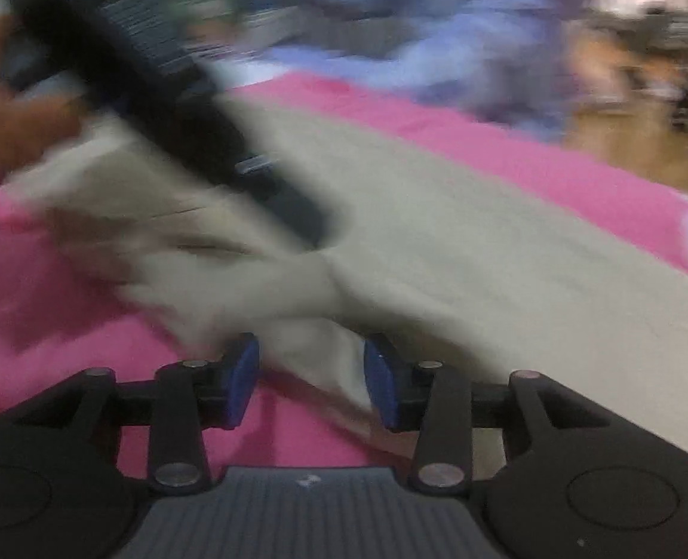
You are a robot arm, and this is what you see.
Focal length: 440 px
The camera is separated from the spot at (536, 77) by 58.9cm.
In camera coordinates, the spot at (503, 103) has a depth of 62.6cm.
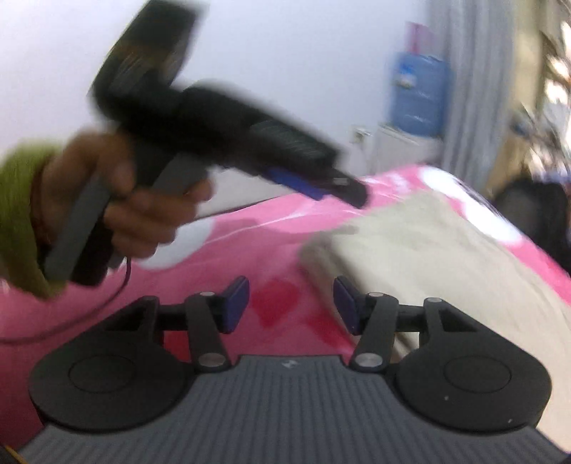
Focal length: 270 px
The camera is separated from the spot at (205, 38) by 74.3cm.
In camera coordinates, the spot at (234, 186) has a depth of 110.4cm.
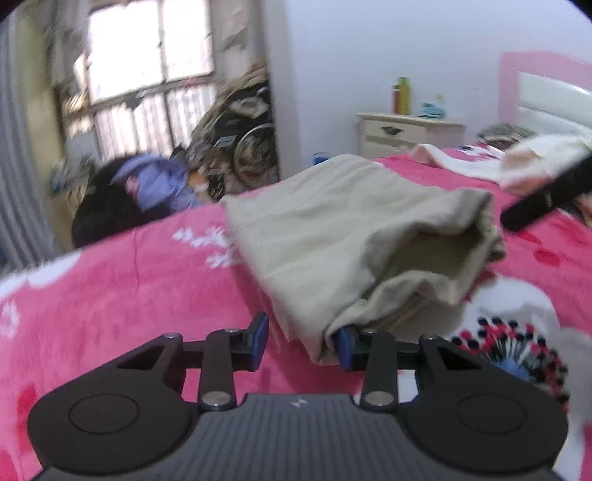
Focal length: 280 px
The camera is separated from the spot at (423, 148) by 63.7cm.
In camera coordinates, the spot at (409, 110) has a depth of 149.7cm.
